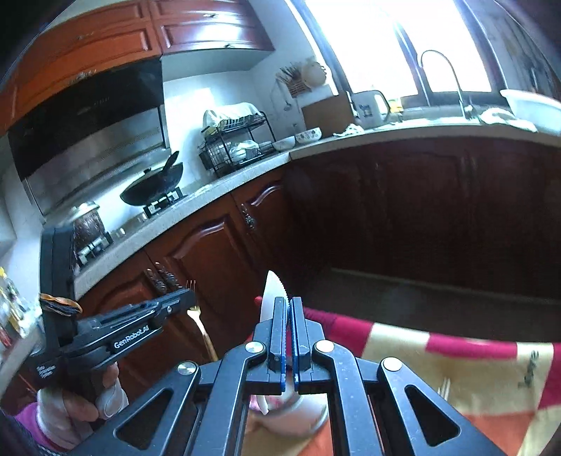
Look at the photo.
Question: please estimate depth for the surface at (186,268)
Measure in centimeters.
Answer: 71.7 centimeters

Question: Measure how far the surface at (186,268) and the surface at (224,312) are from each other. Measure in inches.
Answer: 10.1 inches

